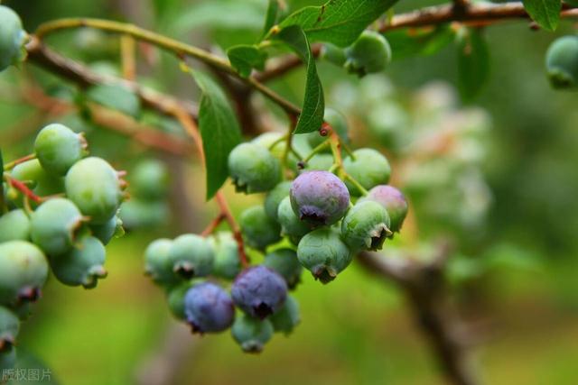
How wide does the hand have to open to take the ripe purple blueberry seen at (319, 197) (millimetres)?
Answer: 12 mm
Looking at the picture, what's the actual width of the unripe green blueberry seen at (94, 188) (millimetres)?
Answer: 13 mm
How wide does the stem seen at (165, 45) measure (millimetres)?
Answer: 3 mm
